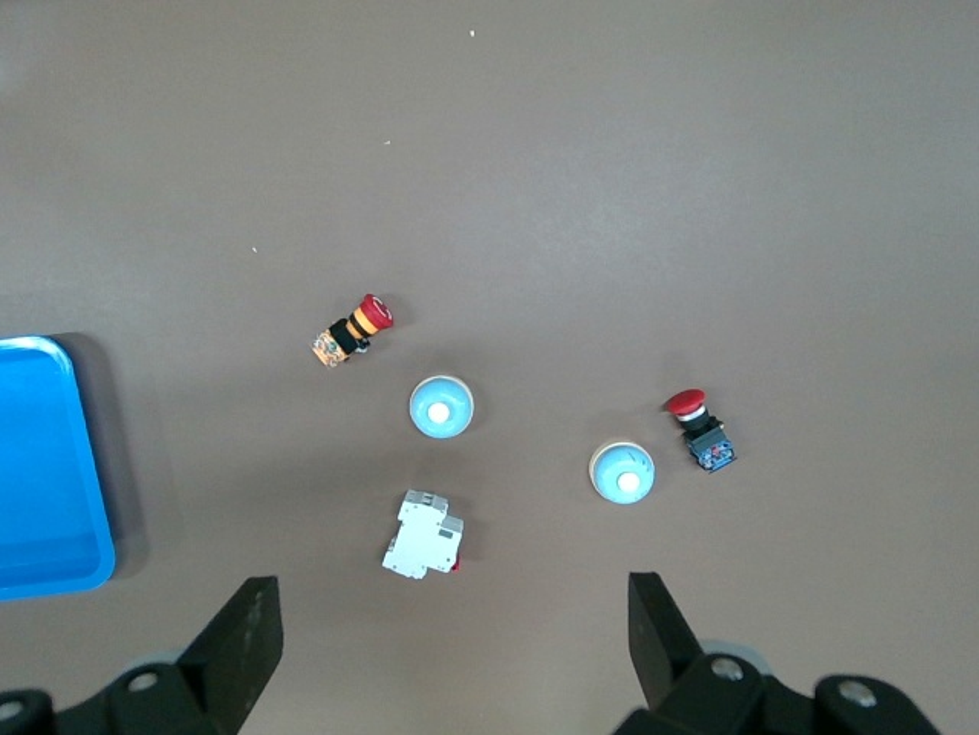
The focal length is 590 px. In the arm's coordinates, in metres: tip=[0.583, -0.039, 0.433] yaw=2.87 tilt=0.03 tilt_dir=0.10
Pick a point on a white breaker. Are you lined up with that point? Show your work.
White breaker: pixel (430, 535)
Where the gripper would land: (491, 373)
Gap right in the picture ~ -0.061 m
Gap up in the picture ~ -0.156 m
Picture right, in the arm's axes = (cos(yaw), sin(yaw)) = (cos(2.87), sin(2.87)) = (-0.963, 0.268)
Picture up, in the arm's axes = (-sin(yaw), cos(yaw)) = (-0.268, -0.963)
Move = gap right * picture right + gap up * picture up = -0.061 * (-0.963, 0.268) + (-0.156) * (-0.268, -0.963) = (0.101, 0.134) m
Goal = tip + move = (0.583, -0.039) + (0.101, 0.134) = (0.684, 0.095) m
Distance to move = sqrt(0.101**2 + 0.134**2) = 0.168 m
Lined up (within 0.02 m)? 0.168 >= 0.02, so no
